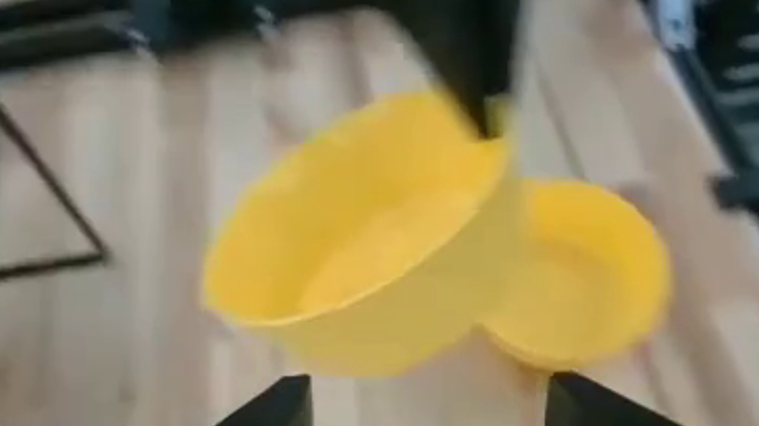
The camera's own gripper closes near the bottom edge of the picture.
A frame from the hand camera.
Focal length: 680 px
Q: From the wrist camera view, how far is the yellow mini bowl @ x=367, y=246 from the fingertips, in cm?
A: 17.3
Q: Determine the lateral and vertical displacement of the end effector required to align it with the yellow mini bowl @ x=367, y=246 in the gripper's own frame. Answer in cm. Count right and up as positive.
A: (-1.4, -2.2)
